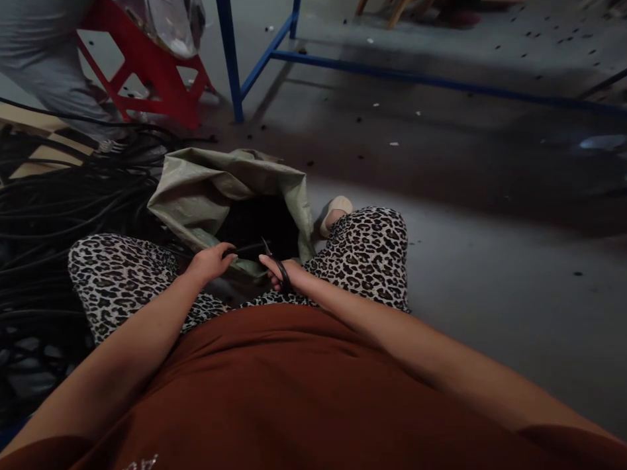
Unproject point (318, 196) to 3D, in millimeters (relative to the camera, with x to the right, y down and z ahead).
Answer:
(14, -214, 889)

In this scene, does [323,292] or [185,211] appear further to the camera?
[185,211]

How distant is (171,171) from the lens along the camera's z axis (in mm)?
410

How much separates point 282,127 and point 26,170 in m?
1.044

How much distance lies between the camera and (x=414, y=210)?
1.008 metres

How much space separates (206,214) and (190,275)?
0.274 m

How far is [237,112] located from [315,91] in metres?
0.466

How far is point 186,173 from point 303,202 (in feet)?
0.940

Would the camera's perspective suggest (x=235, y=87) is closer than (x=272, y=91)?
Yes

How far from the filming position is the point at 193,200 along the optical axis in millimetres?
501

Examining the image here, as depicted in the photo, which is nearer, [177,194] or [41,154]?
[177,194]

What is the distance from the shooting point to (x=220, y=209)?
57.9cm

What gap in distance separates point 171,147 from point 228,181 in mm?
624

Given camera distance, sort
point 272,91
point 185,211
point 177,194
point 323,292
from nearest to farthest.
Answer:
point 323,292, point 177,194, point 185,211, point 272,91

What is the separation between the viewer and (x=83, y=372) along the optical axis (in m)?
0.161

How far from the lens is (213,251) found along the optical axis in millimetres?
378

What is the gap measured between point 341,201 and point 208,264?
645 millimetres

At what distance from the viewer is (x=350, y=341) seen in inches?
10.27

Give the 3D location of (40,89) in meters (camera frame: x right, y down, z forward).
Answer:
(-0.789, -0.575, 0.425)

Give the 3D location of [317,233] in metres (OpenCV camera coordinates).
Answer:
(0.010, -0.008, 0.832)

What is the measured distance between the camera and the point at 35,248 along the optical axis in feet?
1.359

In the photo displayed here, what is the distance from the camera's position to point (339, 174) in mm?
960

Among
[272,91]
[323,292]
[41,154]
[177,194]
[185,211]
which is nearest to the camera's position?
[323,292]
